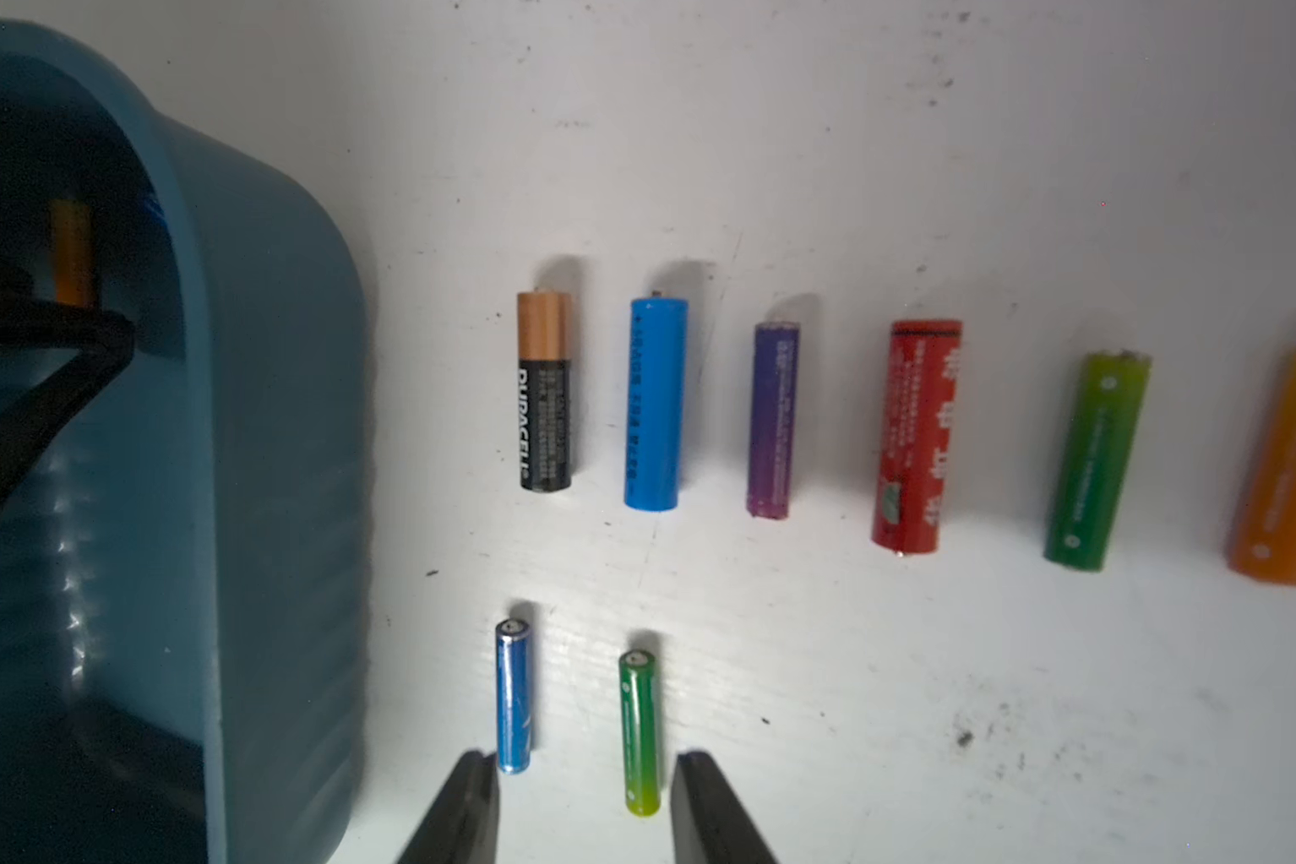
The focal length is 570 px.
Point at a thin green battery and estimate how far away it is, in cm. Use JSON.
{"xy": [640, 730], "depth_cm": 15.7}
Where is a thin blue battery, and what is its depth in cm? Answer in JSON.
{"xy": [513, 696], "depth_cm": 16.8}
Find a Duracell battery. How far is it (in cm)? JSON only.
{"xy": [542, 391], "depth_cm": 14.4}
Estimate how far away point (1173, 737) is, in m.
0.127
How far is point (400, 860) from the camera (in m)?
0.071
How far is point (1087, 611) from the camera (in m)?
0.128
